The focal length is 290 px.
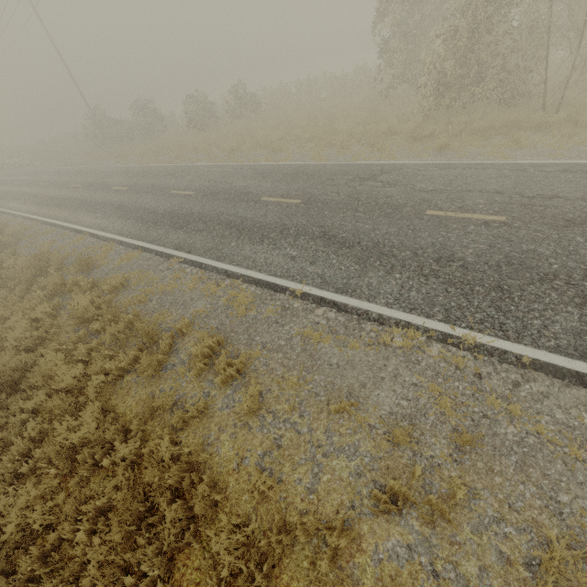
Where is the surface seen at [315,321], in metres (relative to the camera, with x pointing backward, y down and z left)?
(-6.20, 0.59, -0.47)

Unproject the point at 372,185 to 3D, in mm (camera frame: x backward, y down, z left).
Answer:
(-9711, -3566, -2625)

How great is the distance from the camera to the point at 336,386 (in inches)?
197

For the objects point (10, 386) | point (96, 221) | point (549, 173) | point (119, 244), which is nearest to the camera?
point (10, 386)

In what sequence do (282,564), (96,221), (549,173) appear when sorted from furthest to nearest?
(96,221)
(549,173)
(282,564)

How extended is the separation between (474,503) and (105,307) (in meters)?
8.25

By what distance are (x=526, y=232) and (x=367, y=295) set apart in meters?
3.74

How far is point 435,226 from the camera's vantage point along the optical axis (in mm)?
7258

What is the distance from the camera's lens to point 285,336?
6094 millimetres

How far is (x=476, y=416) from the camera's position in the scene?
4168mm

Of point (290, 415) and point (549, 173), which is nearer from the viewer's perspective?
point (290, 415)

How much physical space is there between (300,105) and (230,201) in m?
15.4

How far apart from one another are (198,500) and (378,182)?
9716 millimetres

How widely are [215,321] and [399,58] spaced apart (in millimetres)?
17912

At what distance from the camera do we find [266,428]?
474cm

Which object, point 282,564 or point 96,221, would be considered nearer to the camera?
point 282,564

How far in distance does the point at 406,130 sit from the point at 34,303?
15943 mm

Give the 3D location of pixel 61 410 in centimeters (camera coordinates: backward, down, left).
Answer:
(-570, 227, 450)

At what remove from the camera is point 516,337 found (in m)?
4.72

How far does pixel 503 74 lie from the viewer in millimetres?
10930

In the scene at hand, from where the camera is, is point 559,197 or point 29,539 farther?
point 559,197

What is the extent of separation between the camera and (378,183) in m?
9.73

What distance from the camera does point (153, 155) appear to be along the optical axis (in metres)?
22.4
